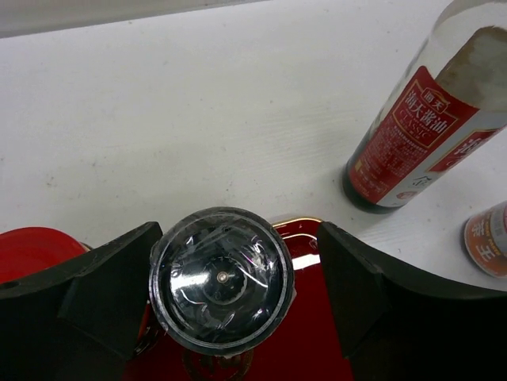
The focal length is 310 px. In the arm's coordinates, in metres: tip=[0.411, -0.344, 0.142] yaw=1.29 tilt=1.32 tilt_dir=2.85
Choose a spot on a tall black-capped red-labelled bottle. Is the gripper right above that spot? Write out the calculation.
Tall black-capped red-labelled bottle: at (446, 107)
Going straight down, the gripper lands at: (237, 229)
Offset right in the image ≈ 0.107 m
Offset up in the image ≈ 0.060 m
Image right, in the arm's axes = (cos(yaw), sin(yaw)) = (cos(1.29), sin(1.29)) = (0.277, 0.961)
Image up, in the arm's axes = (-sin(yaw), cos(yaw)) = (-0.961, 0.277)
Move = offset right × image right + offset up × image up = 0.107 × (0.277, 0.961) + 0.060 × (-0.961, 0.277) = (-0.028, 0.119) m
Goal = tip + move = (0.411, -0.344) + (-0.028, 0.119) = (0.383, -0.225) m
Length of the move = √((-0.028)² + 0.119²) = 0.122 m
Lined up (within 0.02 m)? 0.122 ≥ 0.02, so no
